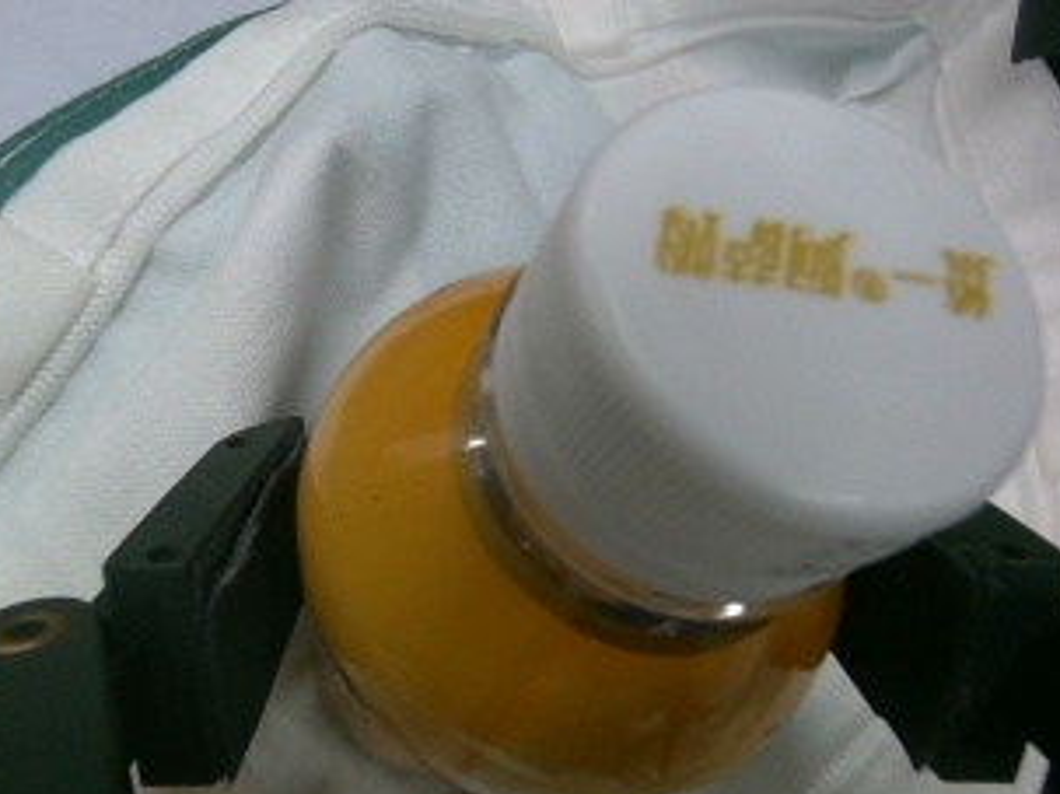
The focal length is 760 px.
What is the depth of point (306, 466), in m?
0.072
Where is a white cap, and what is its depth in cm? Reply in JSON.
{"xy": [764, 330], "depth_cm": 4.1}
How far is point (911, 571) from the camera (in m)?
0.073
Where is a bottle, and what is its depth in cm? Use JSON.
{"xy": [557, 578], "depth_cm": 5.3}
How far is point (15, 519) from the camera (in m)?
0.110
